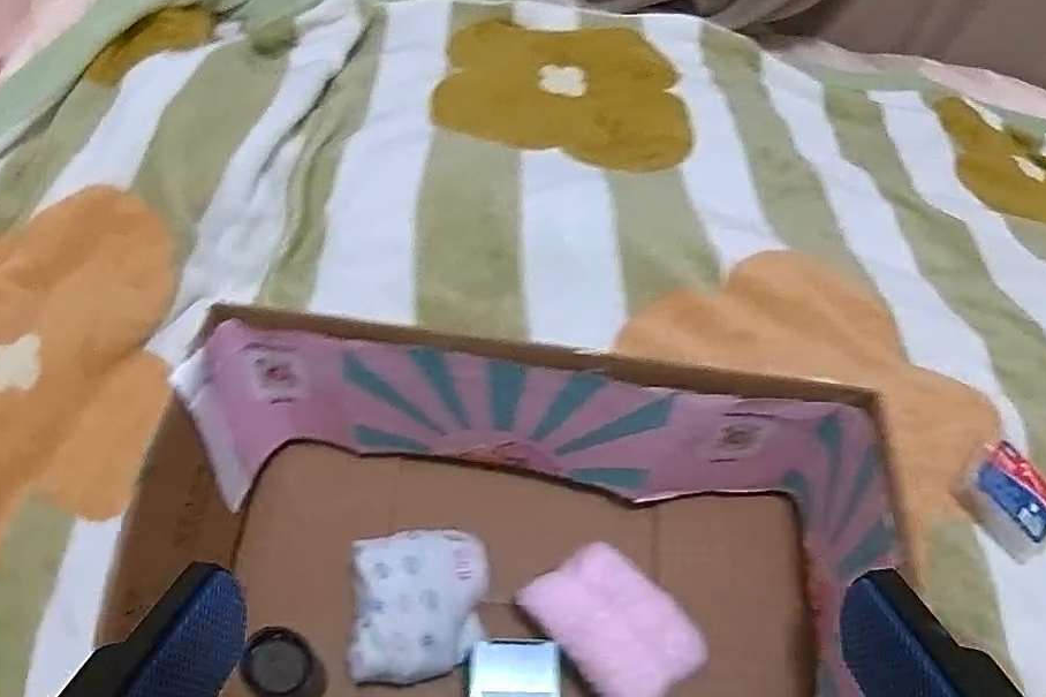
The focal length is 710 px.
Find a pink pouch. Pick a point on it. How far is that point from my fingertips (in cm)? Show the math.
Where the fingertips would meet: at (543, 561), depth ~ 13.1 cm
Pink pouch: at (612, 628), depth ~ 31.6 cm
Ahead = object depth - fingertip depth = 31.6 - 13.1 = 18.5 cm
Right of the fingertips ~ 3.2 cm
Down from the fingertips ~ 8.3 cm
Total distance = sqrt(ahead**2 + right**2 + down**2) = sqrt(18.5**2 + 3.2**2 + 8.3**2) = 20.5 cm
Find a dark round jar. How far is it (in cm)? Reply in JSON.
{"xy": [281, 663], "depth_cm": 29.6}
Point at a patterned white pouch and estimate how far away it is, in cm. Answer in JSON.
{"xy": [414, 605], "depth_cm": 31.0}
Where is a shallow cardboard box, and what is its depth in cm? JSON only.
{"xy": [177, 495], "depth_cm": 28.8}
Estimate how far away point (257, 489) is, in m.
0.373
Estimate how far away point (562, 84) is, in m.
0.645
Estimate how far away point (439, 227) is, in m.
0.487
